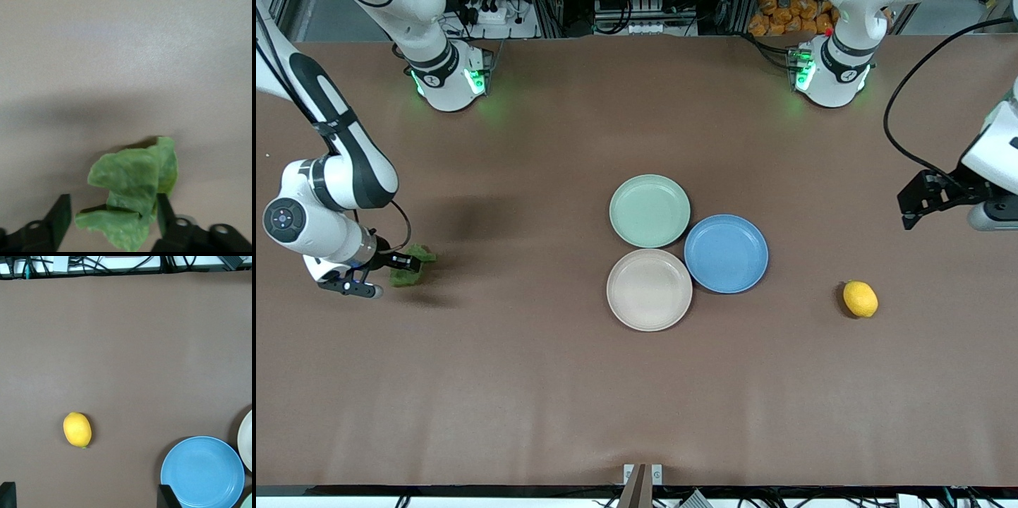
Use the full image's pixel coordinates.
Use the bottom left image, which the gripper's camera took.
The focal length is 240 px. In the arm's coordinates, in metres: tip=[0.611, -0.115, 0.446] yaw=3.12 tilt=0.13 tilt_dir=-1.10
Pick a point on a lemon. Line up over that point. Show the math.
Lemon: pixel (77, 429)
Spot straight below the gripper: (110, 435)
Offset right in the picture ≈ -0.072 m
Offset up in the picture ≈ 0.018 m
Picture right, in the arm's axes = (cos(yaw), sin(yaw)) = (cos(3.12), sin(3.12)) = (-1.000, 0.022)
Picture up, in the arm's axes = (-sin(yaw), cos(yaw)) = (-0.022, -1.000)
Move = offset right × picture right + offset up × picture up = -0.072 × (-1.000, 0.022) + 0.018 × (-0.022, -1.000) = (0.072, -0.020) m
Target = tip + move = (0.611, -0.115) + (0.072, -0.020) = (0.683, -0.135) m
Length of the move = √(0.072² + (-0.020)²) = 0.075 m
Lined up before the move (within 0.02 m)? 0.075 ≥ 0.02, so no
